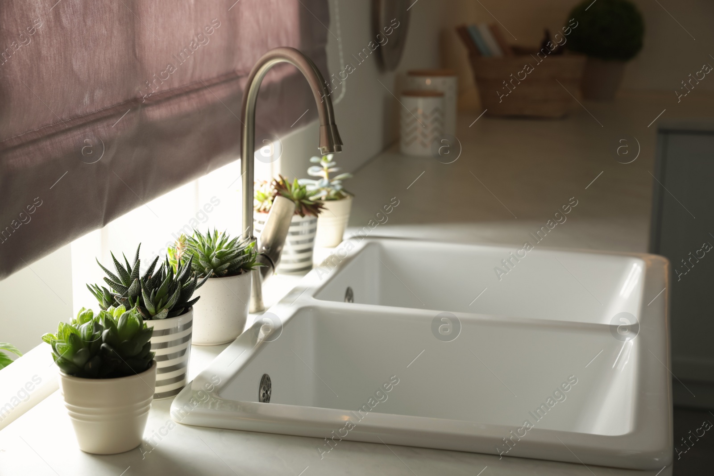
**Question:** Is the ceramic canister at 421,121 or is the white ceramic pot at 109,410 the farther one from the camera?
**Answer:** The farther one is the ceramic canister.

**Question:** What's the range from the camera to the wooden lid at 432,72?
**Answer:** 2.27 m or so.

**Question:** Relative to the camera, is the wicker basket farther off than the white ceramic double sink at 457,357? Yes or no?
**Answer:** yes

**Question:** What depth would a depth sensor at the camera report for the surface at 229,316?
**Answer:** The camera is 1.21 m from the surface at 229,316.

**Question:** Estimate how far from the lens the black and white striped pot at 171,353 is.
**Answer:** I'd estimate 1.10 m.

